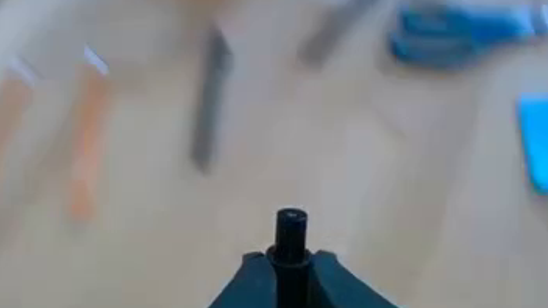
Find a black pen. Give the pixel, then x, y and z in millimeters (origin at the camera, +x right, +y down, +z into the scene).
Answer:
[288,239], at (3, 17, 102)

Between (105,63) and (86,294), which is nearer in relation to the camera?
(86,294)

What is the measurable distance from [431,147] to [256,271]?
323 millimetres

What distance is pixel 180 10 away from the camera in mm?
514

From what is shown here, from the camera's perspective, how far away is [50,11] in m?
0.533

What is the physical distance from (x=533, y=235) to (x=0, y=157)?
420 millimetres

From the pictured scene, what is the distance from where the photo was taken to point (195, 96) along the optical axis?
44.4 centimetres

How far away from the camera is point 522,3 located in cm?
47.4

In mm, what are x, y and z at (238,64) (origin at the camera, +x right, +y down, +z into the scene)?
(-33, -79, 461)

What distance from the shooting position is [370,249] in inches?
13.72

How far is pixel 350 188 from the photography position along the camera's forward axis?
0.377 m

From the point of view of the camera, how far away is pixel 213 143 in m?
0.412

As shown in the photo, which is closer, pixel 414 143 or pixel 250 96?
pixel 414 143

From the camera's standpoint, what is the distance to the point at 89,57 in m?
0.486

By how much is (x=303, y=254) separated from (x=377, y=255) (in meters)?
0.255

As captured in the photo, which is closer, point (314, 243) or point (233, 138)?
point (314, 243)

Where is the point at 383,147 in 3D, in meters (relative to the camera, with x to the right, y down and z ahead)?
(0.082, -0.004, 0.397)

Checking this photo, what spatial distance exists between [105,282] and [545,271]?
0.962 feet
